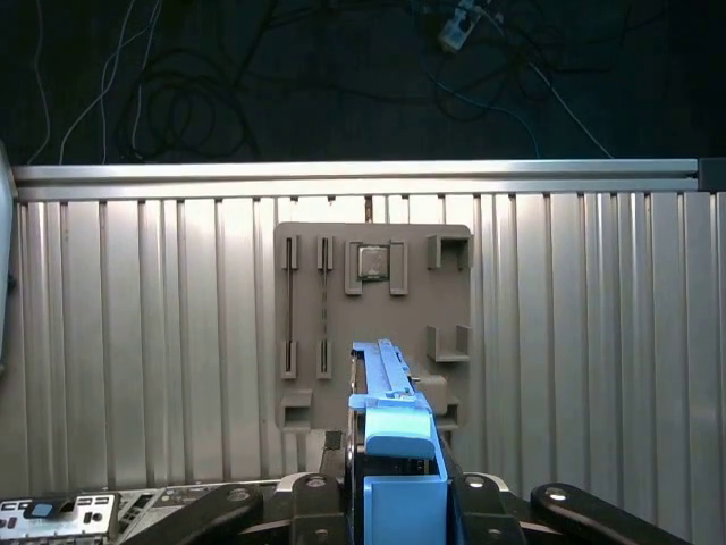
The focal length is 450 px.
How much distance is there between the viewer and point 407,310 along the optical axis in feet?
1.567

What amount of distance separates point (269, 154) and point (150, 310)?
3.054ft

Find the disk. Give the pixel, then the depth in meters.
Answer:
(391, 426), 0.115 meters

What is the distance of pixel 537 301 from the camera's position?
0.499 metres

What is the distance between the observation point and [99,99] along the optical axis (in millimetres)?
1293

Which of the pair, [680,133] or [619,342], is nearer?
[619,342]

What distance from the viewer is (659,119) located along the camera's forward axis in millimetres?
1390

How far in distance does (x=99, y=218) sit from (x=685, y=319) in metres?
0.659

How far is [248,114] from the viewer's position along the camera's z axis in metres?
1.310

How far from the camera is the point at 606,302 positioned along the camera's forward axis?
0.504m

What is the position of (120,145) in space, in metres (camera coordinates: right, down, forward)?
(-0.705, -0.386, 1.295)

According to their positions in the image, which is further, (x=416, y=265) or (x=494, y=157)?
(x=494, y=157)

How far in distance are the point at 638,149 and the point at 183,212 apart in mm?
1431

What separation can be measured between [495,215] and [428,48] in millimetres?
1051

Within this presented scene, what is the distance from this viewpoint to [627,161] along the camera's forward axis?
0.504m

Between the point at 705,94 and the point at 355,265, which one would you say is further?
the point at 705,94

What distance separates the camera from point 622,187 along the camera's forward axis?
0.504m

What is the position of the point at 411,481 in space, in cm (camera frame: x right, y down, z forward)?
(1.2, 4.9, 10.8)

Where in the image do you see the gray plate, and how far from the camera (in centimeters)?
(454, 285), 48.2 centimeters
